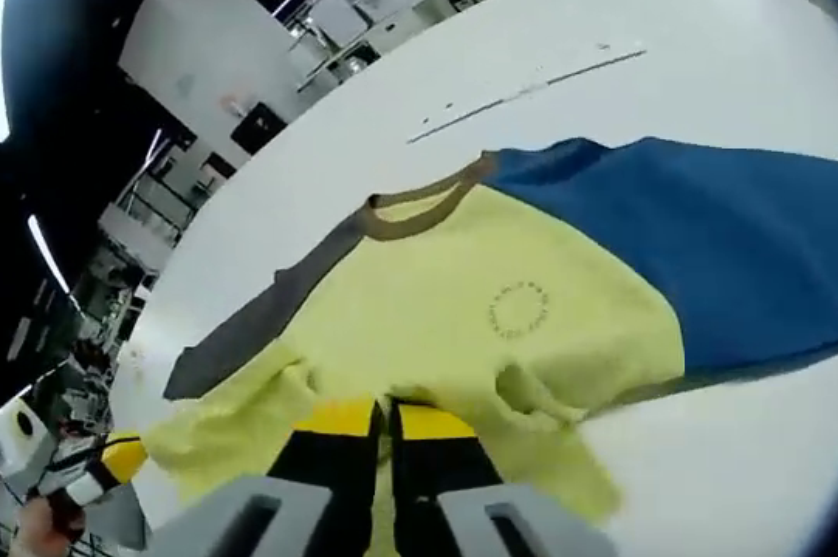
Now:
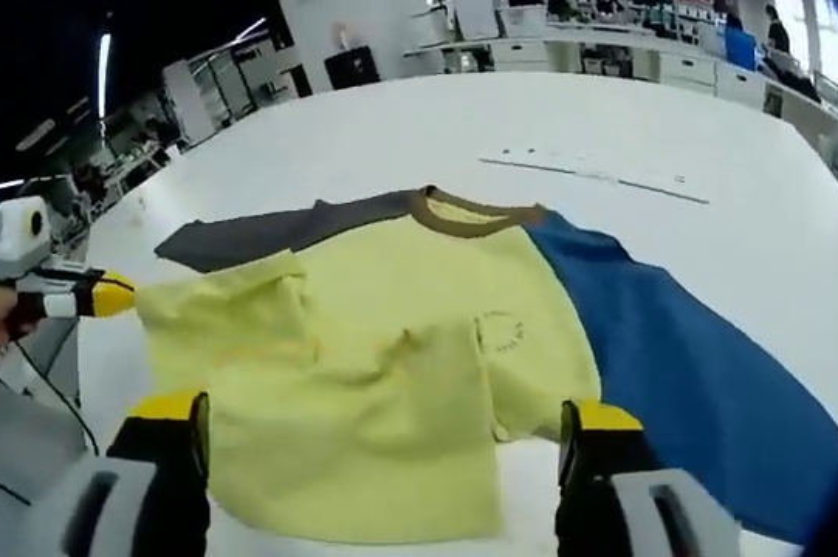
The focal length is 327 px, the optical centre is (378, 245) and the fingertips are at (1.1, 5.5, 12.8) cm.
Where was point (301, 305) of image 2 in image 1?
[310, 389]
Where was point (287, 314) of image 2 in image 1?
[299, 404]
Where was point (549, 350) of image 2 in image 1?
[584, 298]
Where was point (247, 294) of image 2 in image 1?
[251, 400]
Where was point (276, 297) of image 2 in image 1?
[282, 392]
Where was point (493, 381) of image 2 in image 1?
[540, 371]
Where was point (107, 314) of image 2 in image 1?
[130, 476]
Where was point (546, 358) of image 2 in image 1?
[586, 308]
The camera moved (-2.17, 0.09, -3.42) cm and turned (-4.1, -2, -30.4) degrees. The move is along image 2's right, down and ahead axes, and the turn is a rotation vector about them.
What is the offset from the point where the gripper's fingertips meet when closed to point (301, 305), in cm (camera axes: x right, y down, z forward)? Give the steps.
Same point in image 1: (310, 389)
Lens distortion: too large to triangulate
Depth ≈ 24.8 cm
Right of the camera ≈ -6.1 cm
Down from the camera ≈ 4.7 cm
Offset = (right, down, depth) - fingertips = (-6.1, 4.7, 24.8) - (1.1, 5.5, 12.8) = (-7.2, -0.8, 12.0) cm
Would the fingertips close on that exact spot? no
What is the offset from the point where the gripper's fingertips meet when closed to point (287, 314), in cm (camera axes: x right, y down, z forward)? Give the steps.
Same point in image 1: (299, 404)
Lens distortion: too large to triangulate
Depth ≈ 24.0 cm
Right of the camera ≈ -7.0 cm
Down from the camera ≈ 5.3 cm
Offset = (right, down, depth) - fingertips = (-7.0, 5.3, 24.0) - (1.1, 5.5, 12.8) = (-8.1, -0.2, 11.2) cm
Would the fingertips close on that exact spot? no
